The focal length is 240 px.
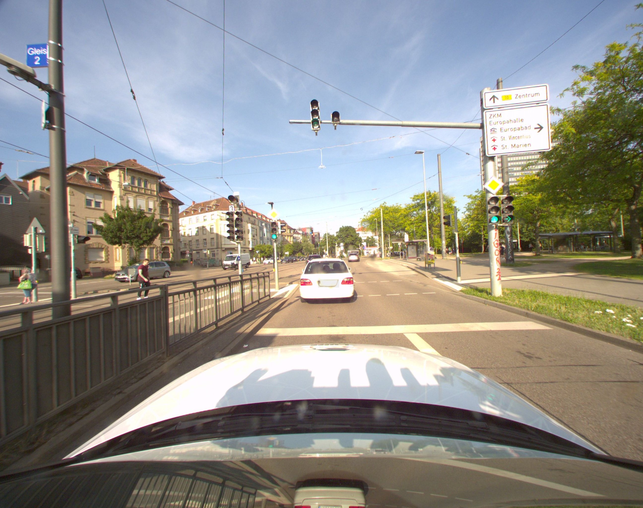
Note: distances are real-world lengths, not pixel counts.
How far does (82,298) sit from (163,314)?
1083 millimetres

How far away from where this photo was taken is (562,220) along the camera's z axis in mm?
13785

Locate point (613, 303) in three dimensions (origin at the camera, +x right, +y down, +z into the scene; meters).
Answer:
(6.59, 1.15, 5.52)

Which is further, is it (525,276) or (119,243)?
(119,243)

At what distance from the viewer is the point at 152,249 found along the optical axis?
39183mm

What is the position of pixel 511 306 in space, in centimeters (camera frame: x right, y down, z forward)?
(466, 134, 604)

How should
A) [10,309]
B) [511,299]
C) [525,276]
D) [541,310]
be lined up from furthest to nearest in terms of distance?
1. [525,276]
2. [511,299]
3. [541,310]
4. [10,309]

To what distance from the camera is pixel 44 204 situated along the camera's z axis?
3326 cm

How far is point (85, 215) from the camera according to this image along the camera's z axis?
3324 centimetres

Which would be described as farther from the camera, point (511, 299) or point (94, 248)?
point (94, 248)

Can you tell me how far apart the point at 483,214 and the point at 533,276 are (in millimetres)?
33342

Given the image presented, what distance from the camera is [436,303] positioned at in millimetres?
7210

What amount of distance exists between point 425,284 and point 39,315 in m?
11.9

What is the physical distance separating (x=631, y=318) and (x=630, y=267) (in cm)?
1265

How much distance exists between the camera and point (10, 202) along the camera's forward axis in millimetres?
43447

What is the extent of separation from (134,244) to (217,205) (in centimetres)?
3665

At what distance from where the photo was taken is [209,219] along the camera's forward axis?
64.2 metres

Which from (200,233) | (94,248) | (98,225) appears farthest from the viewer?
(200,233)

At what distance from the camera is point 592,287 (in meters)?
7.57

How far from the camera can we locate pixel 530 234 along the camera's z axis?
176ft

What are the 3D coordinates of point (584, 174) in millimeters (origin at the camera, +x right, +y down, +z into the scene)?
(13274, -3969, 12363)

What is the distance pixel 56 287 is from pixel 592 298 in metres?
10.2
